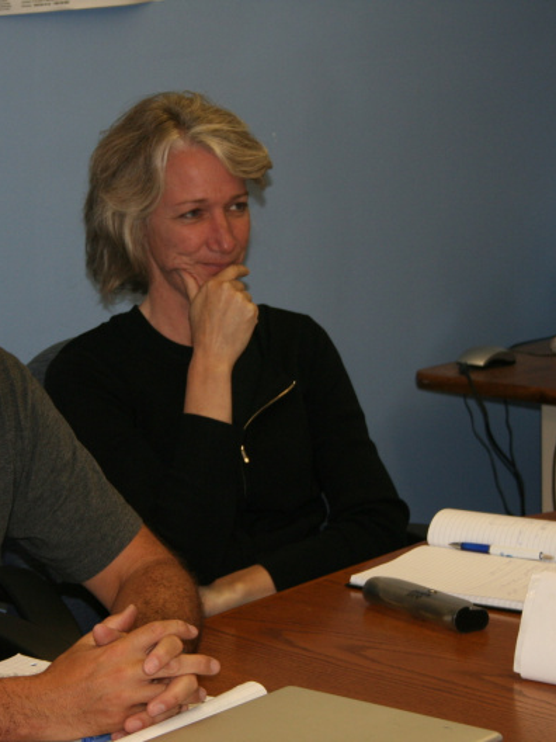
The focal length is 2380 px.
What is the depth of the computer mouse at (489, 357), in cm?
348.3
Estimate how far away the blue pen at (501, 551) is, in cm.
262.9
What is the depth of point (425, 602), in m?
2.497
